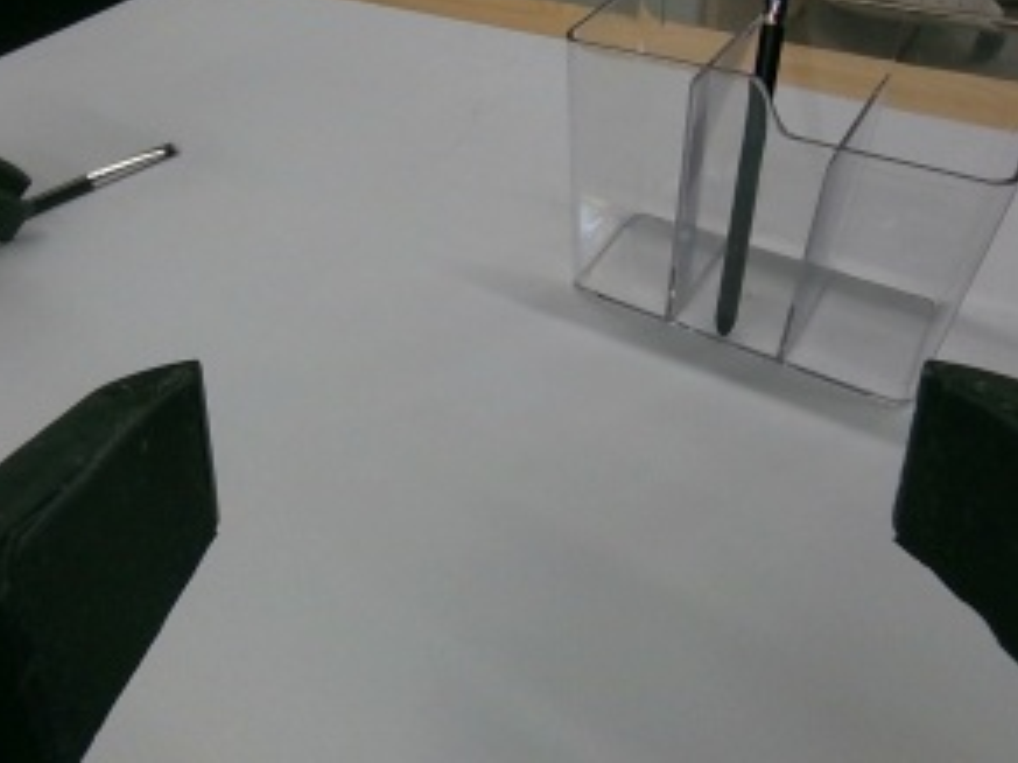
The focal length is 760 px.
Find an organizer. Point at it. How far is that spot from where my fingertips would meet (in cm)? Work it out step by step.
Where the fingertips would meet: at (545, 387), depth ≈ 11.2 cm
Organizer: at (848, 306), depth ≈ 23.1 cm
Ahead = object depth - fingertip depth = 23.1 - 11.2 = 11.9 cm
Right of the fingertips ≈ 10.2 cm
Down from the fingertips ≈ -1.8 cm
Distance = √(ahead² + right² + down²) = √(11.9² + 10.2² + (-1.8)²) = 15.8 cm
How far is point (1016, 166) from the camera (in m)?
0.191
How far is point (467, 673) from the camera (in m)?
0.197
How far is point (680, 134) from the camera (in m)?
0.226
